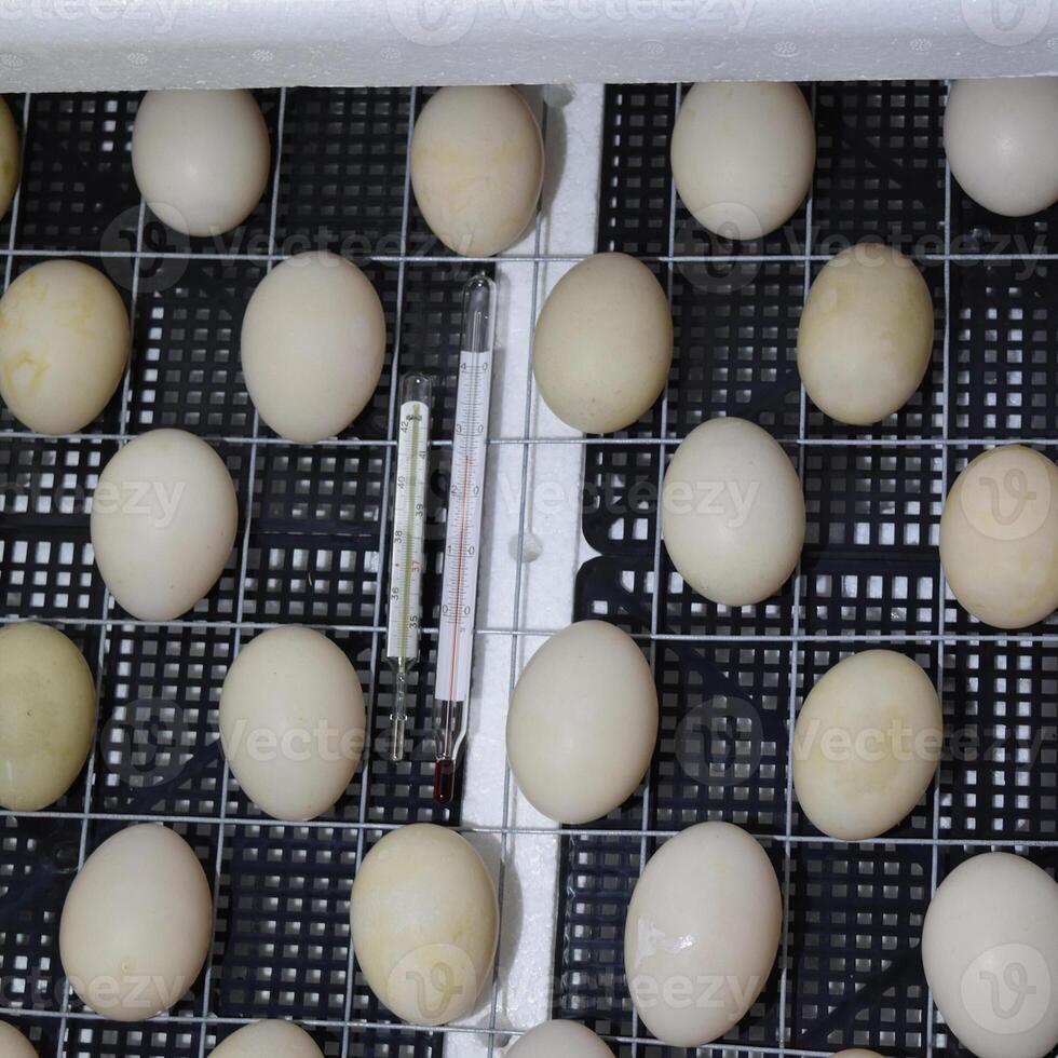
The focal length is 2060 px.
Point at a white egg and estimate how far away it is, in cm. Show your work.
Position in the image: (702, 933)
Edge pixels: (678, 1045), (726, 823)
Span in pixels = sqrt((726 - 678)**2 + (1045 - 823)**2) = 227 px
True span ~ 6.9 cm
Depth = focal length * true span / span in pixels = 2060 * 6.9 / 227 = 62.6 cm
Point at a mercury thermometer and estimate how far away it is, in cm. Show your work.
Position in the image: (464, 529)
Edge pixels: (443, 801), (482, 274)
Span in pixels = sqrt((482 - 443)**2 + (801 - 274)**2) = 528 px
True span ~ 17.1 cm
Depth = focal length * true span / span in pixels = 2060 * 17.1 / 528 = 66.7 cm
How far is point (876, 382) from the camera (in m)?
0.640
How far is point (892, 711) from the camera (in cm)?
62.4
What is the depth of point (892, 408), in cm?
65.1
